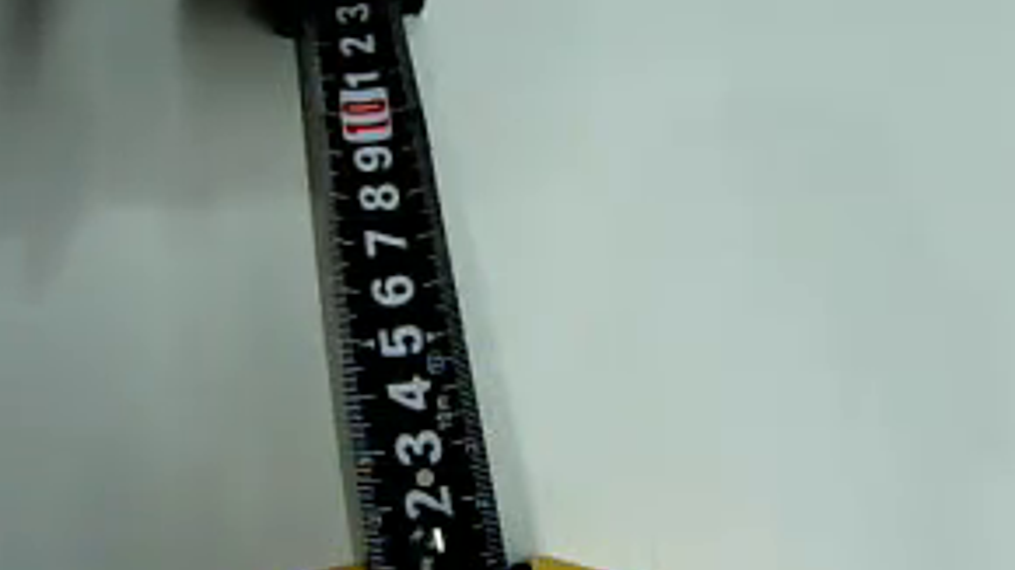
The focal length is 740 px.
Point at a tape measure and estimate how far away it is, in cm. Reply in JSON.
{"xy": [435, 564], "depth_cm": 10.5}
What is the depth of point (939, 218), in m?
0.146
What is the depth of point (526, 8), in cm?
18.0
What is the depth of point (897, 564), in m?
0.117
